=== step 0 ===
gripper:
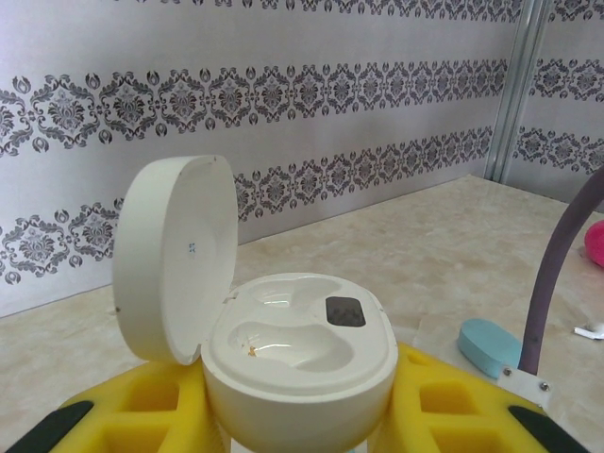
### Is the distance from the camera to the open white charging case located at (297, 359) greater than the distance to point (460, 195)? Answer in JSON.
{"result": false}

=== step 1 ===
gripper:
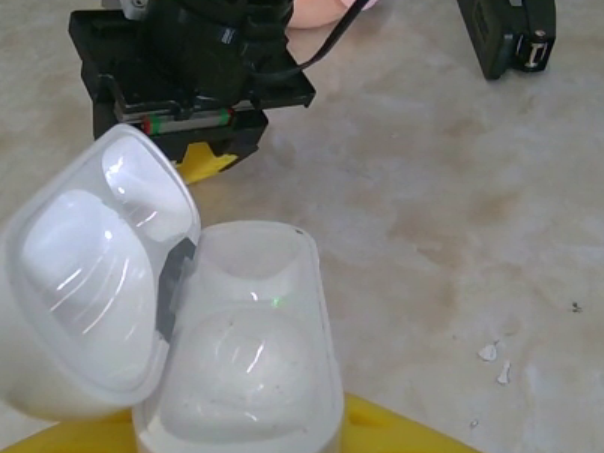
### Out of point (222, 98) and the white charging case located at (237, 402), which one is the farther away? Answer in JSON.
{"result": "point (222, 98)"}

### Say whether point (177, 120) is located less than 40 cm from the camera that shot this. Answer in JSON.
{"result": true}

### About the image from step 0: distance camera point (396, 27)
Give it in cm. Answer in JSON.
{"result_cm": 56.3}

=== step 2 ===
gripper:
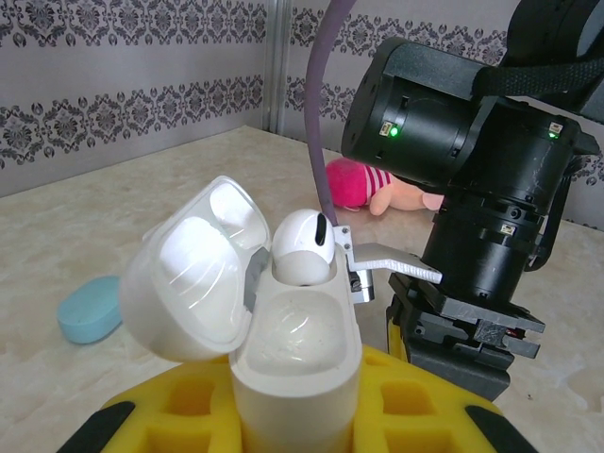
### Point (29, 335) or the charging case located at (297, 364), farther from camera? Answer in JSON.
{"result": "point (29, 335)"}

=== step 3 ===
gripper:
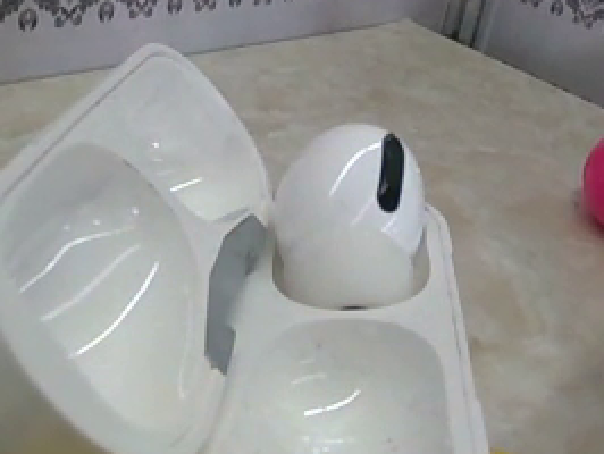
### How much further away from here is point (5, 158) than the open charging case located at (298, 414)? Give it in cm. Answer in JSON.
{"result_cm": 42.9}

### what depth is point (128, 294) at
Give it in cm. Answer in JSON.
{"result_cm": 6.7}

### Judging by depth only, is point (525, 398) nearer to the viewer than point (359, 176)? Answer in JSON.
{"result": false}

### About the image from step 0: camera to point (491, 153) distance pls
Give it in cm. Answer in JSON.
{"result_cm": 83.8}

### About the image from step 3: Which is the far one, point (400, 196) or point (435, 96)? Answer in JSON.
{"result": "point (435, 96)"}

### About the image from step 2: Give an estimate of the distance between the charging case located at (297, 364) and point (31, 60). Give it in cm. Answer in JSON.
{"result_cm": 54.1}

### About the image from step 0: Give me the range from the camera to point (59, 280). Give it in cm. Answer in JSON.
{"result_cm": 41.9}

